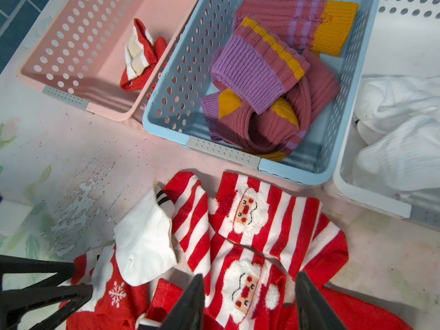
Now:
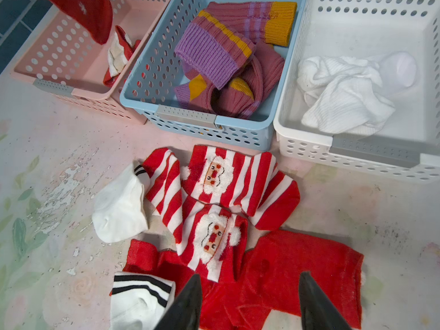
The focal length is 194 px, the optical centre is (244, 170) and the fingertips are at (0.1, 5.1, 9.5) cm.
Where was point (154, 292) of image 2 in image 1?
out of view
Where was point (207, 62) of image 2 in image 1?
[250, 84]
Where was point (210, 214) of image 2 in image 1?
[242, 261]
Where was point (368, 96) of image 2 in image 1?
out of view
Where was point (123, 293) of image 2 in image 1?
out of view
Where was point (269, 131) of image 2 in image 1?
[322, 180]
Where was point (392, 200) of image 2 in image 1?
out of view
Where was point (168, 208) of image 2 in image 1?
[195, 249]
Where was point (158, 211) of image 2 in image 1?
[183, 247]
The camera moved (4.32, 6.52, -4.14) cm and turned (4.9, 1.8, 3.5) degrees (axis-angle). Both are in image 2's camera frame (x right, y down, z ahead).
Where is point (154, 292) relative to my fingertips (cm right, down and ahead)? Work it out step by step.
Match in image 1: out of view, so can't triangulate
Estimated depth ≈ 23.5 cm
Right of the camera ≈ -11.0 cm
Down from the camera ≈ 13.8 cm
Offset = (right, down, depth) - fingertips = (-11.0, 13.8, 23.5) - (0.1, 5.1, 9.5) = (-11.1, 8.7, 14.0) cm
Between the fingers? no
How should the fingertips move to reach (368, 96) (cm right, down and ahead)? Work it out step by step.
Match in image 1: out of view, so can't triangulate
Estimated depth ≈ 22.0 cm
Right of the camera ≈ 14.0 cm
Down from the camera ≈ -7.8 cm
Offset = (right, down, depth) - fingertips = (14.0, -7.8, 22.0) - (0.1, 5.1, 9.5) = (13.9, -12.9, 12.5) cm
Between the fingers? no
